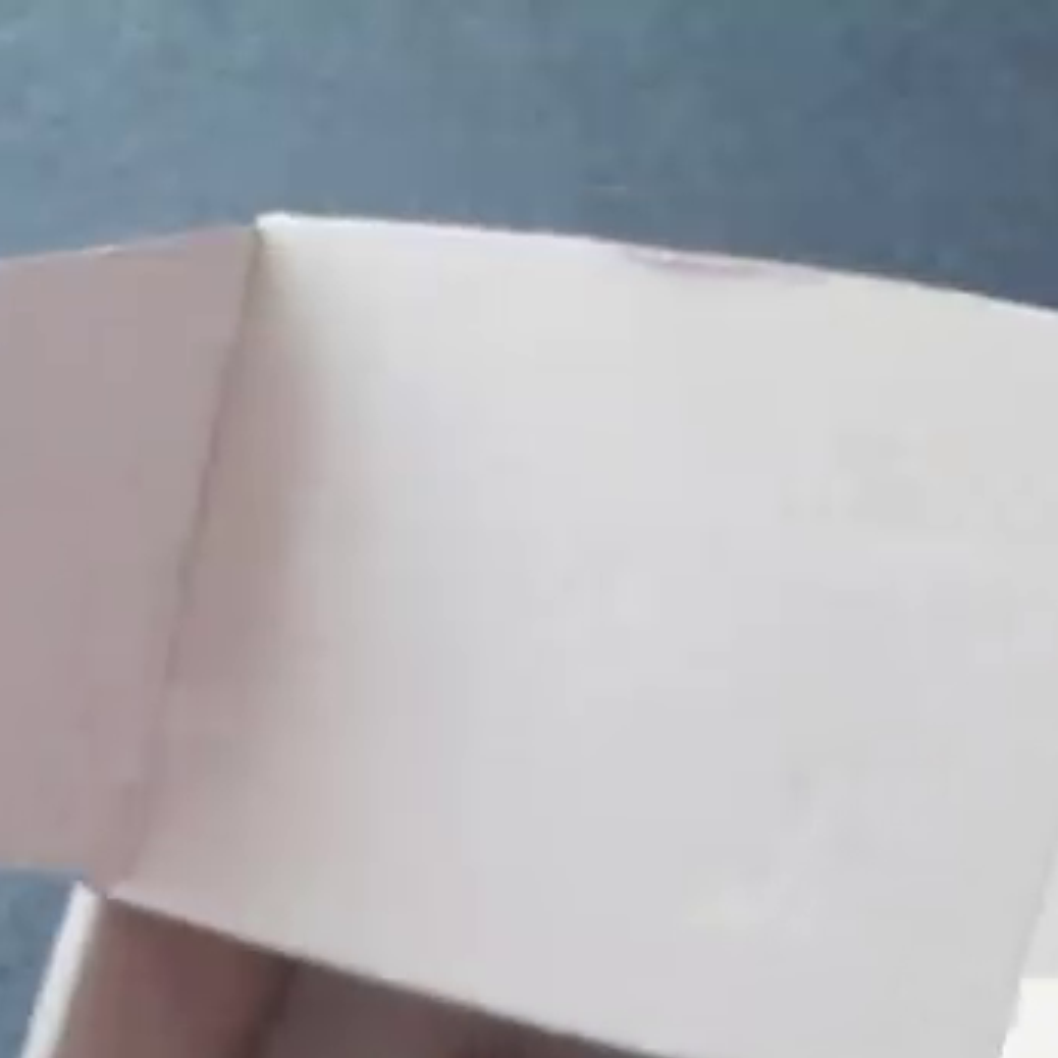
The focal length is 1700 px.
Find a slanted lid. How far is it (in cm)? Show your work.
Pixel: (561, 634)
Endpoints: (328, 962), (513, 236)
Size in pixels = √((513 − 328)² + (962 − 236)²) = 749 px
Physical size ≈ 12.9 cm
Distance from the camera = focal length × physical size ÷ size in pixels = 1700 × 12.9 ÷ 749 = 29.3 cm
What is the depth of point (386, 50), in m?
0.433
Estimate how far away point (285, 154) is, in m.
0.438
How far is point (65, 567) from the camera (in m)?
0.278
